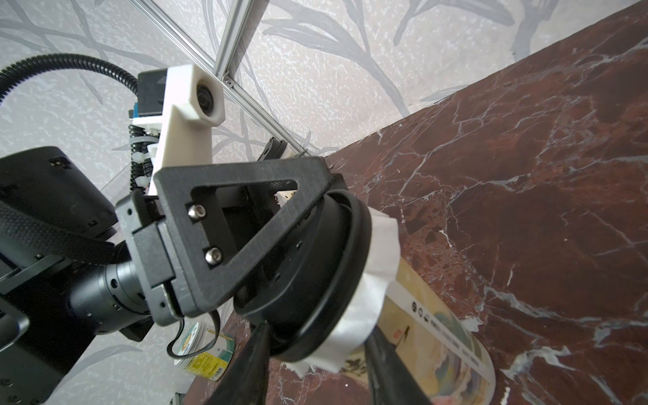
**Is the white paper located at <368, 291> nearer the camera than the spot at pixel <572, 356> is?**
yes

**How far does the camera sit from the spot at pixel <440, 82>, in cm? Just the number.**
44

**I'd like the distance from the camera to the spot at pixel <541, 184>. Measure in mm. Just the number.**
221

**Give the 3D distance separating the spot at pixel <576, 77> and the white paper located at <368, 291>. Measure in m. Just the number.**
0.36

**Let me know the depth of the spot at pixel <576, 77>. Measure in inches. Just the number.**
10

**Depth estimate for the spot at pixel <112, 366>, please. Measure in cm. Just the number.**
52

